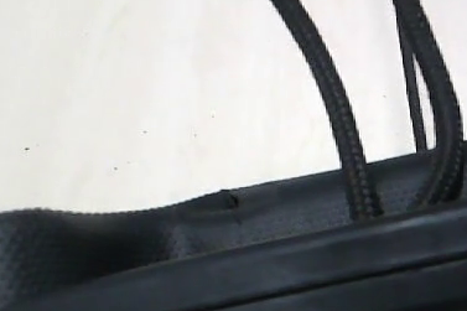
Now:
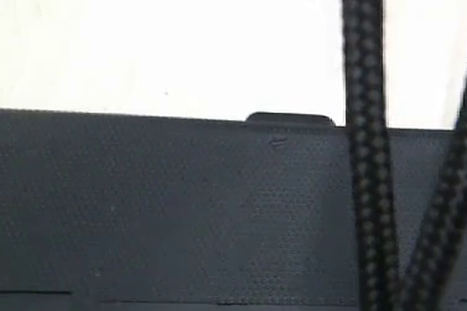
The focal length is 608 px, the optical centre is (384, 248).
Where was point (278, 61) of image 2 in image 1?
[369, 152]
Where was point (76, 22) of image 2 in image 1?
[228, 155]
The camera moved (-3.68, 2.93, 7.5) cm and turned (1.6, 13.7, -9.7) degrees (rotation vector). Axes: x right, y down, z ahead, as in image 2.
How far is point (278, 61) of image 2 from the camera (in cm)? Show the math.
In image 1: (369, 152)
Lens distortion: small
Without the rotation = (369, 152) rotated by (-1.6, -13.7, 9.7) degrees = (237, 153)
Parallax in y = 153 - 61 = 92 px
Pixels from centre = 153 - 248 = -95 px
Depth = (focal length * move down - pixels from centre * move ahead) / parallax = (608 * 2.93 - (-95) * 7.5) / 92 = (1781.44 - (-712.5)) / 92 = 2493.94 / 92 = 27.1 cm
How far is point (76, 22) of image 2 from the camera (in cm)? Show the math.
In image 1: (228, 155)
Lens distortion: small
Without the rotation = (228, 155) rotated by (-1.6, -13.7, 9.7) degrees = (80, 124)
Parallax in y = 124 - 22 = 102 px
Pixels from centre = 124 - 248 = -124 px
Depth = (focal length * move down - pixels from centre * move ahead) / parallax = (608 * 2.93 - (-124) * 7.5) / 102 = (1781.44 - (-930)) / 102 = 2711.44 / 102 = 26.6 cm
